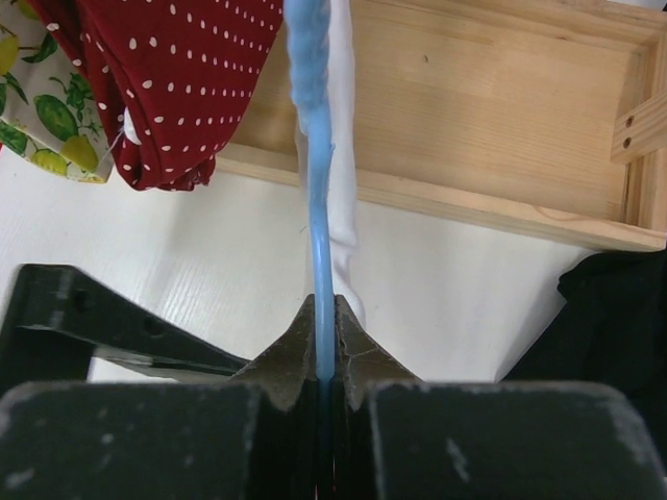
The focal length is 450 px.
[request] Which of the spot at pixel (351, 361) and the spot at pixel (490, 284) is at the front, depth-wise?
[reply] the spot at pixel (351, 361)
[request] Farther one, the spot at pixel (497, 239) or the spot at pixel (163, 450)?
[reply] the spot at pixel (497, 239)
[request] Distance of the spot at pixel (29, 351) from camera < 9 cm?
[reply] nope
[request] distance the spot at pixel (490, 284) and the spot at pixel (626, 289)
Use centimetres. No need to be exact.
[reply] 12 cm
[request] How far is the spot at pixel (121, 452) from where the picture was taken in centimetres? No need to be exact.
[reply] 3 cm
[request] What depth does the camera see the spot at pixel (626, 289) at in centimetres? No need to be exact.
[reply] 41 cm
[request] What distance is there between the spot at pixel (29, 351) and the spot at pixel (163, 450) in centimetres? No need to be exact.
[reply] 14 cm
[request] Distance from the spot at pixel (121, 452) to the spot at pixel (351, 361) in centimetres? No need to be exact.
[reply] 6 cm
